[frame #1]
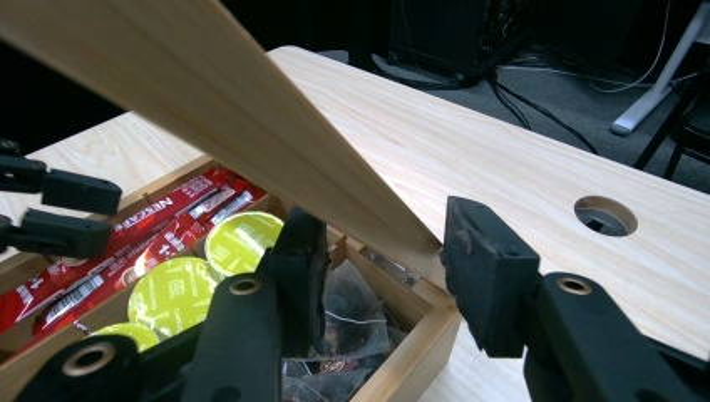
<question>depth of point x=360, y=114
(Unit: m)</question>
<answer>0.466 m</answer>
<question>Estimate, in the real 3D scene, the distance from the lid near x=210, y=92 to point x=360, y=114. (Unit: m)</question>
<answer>0.432 m</answer>
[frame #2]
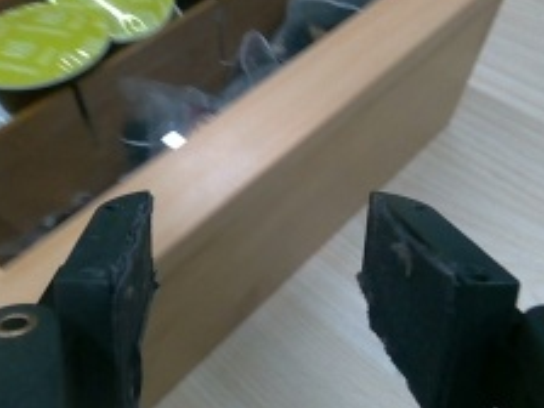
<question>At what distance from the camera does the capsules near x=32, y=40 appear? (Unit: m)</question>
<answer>0.178 m</answer>
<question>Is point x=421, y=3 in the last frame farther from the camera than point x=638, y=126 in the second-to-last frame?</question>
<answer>no</answer>
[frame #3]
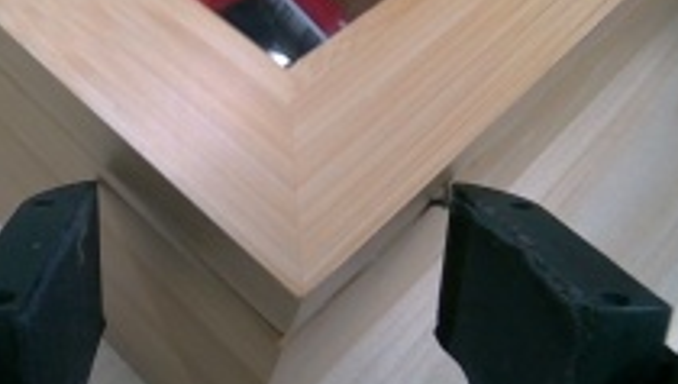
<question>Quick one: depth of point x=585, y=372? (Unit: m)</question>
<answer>0.074 m</answer>
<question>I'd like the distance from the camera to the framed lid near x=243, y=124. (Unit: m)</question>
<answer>0.088 m</answer>
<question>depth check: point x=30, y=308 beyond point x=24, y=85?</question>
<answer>no</answer>
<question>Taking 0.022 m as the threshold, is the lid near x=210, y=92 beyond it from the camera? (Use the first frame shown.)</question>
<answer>yes</answer>
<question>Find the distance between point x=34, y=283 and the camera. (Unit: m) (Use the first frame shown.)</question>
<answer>0.210 m</answer>
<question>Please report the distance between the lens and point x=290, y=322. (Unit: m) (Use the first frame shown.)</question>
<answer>0.075 m</answer>
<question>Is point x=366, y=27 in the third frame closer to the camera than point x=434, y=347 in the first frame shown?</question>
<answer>yes</answer>
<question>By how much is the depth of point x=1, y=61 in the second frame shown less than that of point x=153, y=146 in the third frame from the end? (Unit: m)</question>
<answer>0.271 m</answer>
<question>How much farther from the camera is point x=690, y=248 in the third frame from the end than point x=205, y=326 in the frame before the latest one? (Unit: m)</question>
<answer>0.118 m</answer>
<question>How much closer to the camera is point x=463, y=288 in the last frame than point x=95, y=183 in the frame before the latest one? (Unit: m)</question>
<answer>0.114 m</answer>
